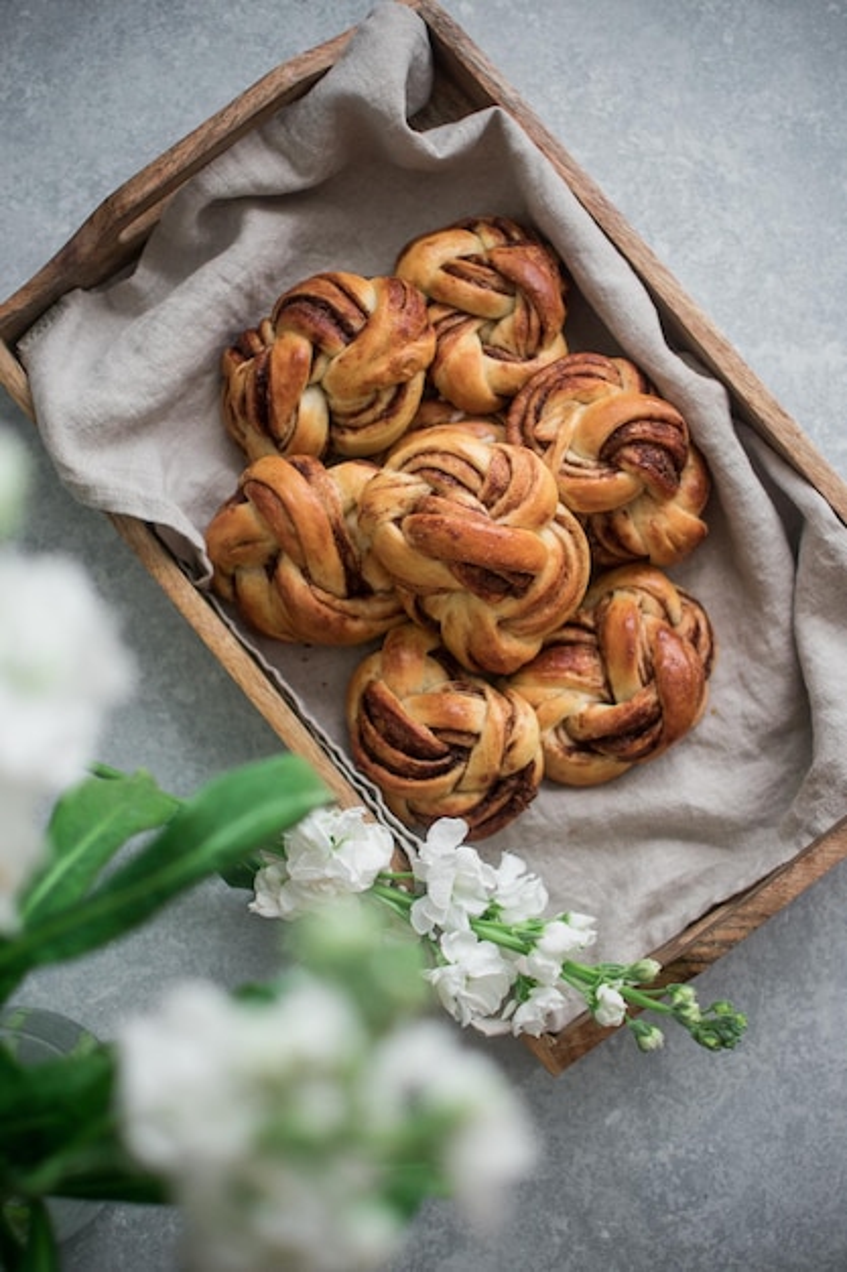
- the baked bun at (476, 543) depth from viewpoint: 36.7 inches
- the spot at (545, 380) camera distance: 39.1 inches
- Euclidean the baked bun at (476, 543)–the flower stalk at (488, 935): 7.5 inches
- depth reading for the green leaf at (94, 836): 24.7 inches
